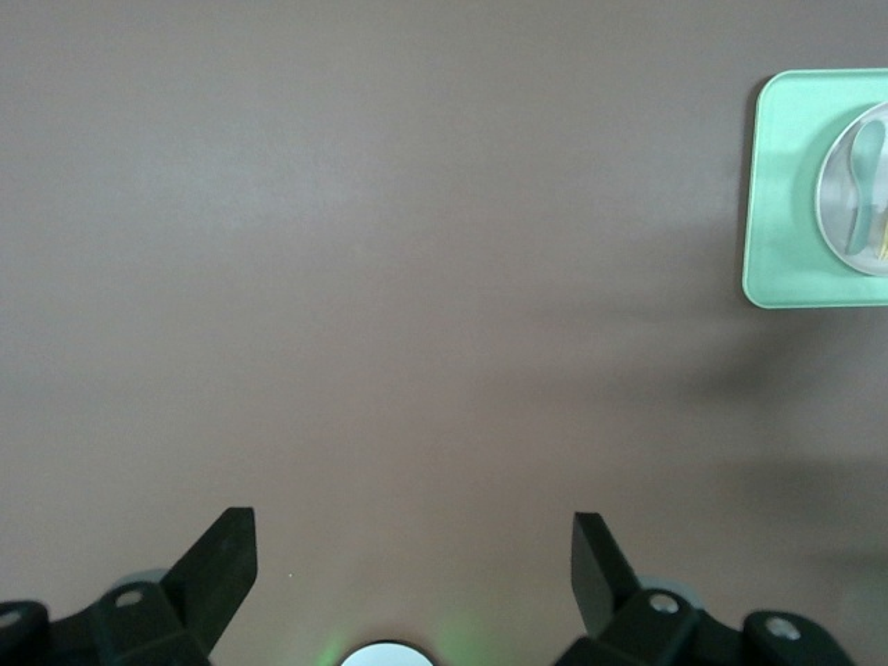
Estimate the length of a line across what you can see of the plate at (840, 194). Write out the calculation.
True size ~ 15.7 cm
Opposite edges: (851, 124), (851, 267)
Size in the image = 267 - 124 = 143 px
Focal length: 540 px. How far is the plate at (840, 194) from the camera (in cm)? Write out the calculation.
Depth = focal length * true size / size in the image = 540 * 15.7 / 143 = 59.3 cm
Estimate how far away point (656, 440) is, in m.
0.674
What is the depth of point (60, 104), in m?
0.588
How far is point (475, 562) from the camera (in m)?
0.700
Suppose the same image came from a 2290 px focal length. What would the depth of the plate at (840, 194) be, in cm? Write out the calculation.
Depth = focal length * true size / size in the image = 2290 * 15.7 / 143 = 251.4 cm
